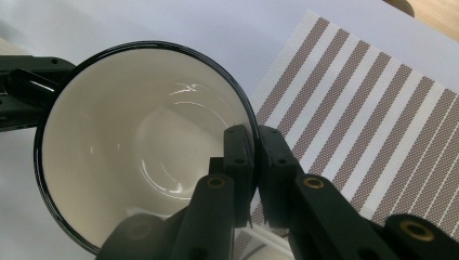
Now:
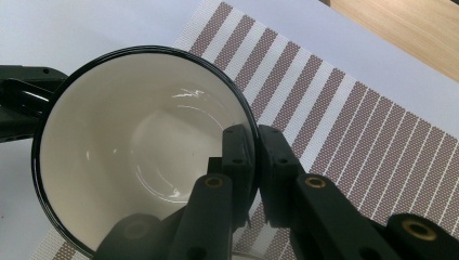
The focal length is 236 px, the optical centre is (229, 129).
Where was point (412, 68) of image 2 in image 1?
out of view
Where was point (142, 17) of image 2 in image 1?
[251, 31]
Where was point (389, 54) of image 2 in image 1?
out of view
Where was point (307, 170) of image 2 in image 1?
[398, 167]
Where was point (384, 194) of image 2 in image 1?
out of view
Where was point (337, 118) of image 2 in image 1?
[426, 122]
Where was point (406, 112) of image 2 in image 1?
out of view
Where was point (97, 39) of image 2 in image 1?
[214, 49]
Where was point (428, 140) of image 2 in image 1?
out of view
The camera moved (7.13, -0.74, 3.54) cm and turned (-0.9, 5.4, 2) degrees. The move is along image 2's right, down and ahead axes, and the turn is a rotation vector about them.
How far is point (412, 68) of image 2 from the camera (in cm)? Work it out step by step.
Same point in image 1: out of view, so can't triangulate
Depth by eye ~ 21.1 cm
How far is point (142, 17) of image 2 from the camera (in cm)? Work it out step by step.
Same point in image 1: (251, 31)
Lens distortion: small
With the camera's turn undone = (251, 31) rotated by (0.9, -5.4, -2) degrees = (225, 27)
Shift in x = 225 - 142 = 83 px
Pixels from centre = 225 - 229 = -4 px
Depth = (focal length * move right - pixels from centre * move ahead) / shift = (236 * 7.13 - (-4) * 3.54) / 83 = (1682.68 - (-14.16)) / 83 = 1696.84 / 83 = 20.4 cm
